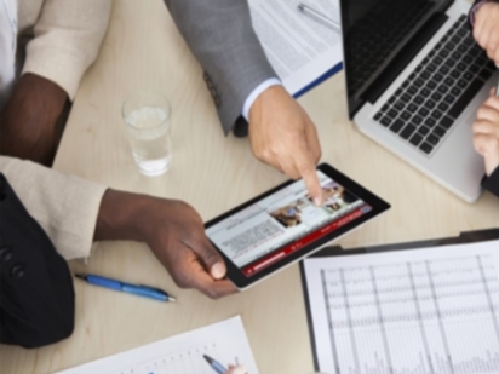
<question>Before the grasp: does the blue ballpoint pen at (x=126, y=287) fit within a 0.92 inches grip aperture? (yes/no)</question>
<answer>yes</answer>
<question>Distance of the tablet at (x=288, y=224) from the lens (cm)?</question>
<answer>approx. 155.1 centimeters</answer>
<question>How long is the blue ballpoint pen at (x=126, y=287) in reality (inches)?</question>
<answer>approx. 5.4 inches</answer>
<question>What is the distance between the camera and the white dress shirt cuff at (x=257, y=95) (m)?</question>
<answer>approx. 1.693 meters</answer>
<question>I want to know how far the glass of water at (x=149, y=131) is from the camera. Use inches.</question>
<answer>approx. 64.6 inches</answer>
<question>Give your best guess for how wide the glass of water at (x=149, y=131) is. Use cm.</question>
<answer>approx. 5.9 centimeters</answer>
